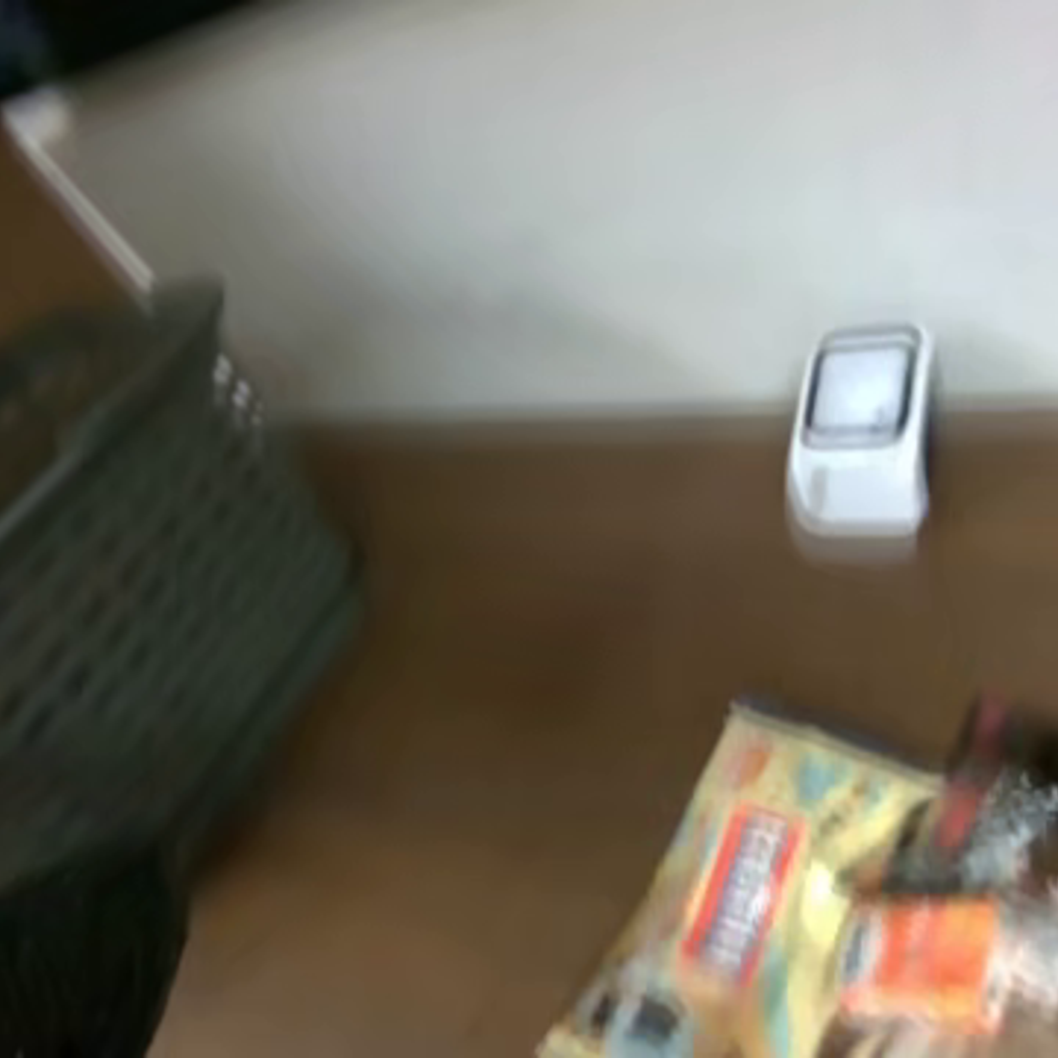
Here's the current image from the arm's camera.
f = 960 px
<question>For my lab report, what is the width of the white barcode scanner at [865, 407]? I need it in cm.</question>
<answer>About 8.9 cm, judging by the image.</answer>
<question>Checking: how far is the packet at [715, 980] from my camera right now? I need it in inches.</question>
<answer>18.0 in or so.</answer>
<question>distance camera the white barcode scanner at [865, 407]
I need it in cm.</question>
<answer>It's 64.3 cm away.</answer>
